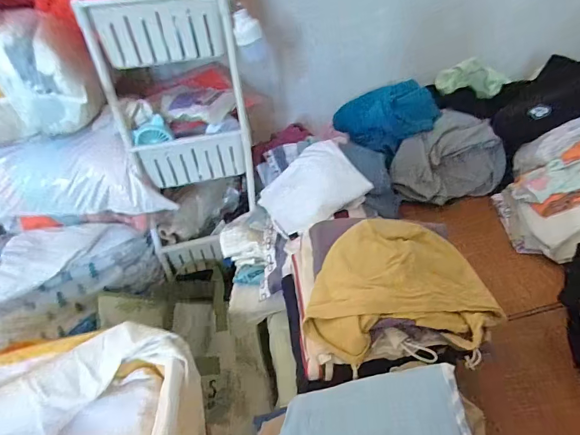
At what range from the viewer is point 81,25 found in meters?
0.73

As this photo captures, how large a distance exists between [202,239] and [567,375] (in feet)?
2.87

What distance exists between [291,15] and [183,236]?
2.574ft

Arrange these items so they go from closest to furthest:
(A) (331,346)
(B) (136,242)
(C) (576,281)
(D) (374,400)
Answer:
(D) (374,400), (A) (331,346), (C) (576,281), (B) (136,242)

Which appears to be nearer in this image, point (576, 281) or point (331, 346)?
point (331, 346)

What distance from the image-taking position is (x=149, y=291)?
0.99m

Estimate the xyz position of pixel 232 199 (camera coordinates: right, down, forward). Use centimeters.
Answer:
(-17.0, -5.5, 116.2)

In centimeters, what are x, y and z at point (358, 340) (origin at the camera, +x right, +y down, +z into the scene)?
(9.1, 16.3, 49.6)

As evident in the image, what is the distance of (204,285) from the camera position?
106.6cm

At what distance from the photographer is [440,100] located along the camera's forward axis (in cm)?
111.8

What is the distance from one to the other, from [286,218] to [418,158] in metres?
0.44

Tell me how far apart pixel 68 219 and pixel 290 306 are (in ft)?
1.83

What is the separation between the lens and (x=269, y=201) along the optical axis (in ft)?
3.05

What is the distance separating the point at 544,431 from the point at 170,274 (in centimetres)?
90.4

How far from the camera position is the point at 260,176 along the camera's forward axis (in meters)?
1.14

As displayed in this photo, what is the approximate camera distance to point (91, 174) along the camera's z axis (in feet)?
2.92

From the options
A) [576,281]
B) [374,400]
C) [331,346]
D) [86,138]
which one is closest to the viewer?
[374,400]

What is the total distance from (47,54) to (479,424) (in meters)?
0.89

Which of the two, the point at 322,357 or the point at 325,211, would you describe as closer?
the point at 322,357

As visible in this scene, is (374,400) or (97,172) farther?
(97,172)

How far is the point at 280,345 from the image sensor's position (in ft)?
2.58

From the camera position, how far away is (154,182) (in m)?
0.93

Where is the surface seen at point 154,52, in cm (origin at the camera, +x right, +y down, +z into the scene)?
(-26.7, -32.9, 78.0)
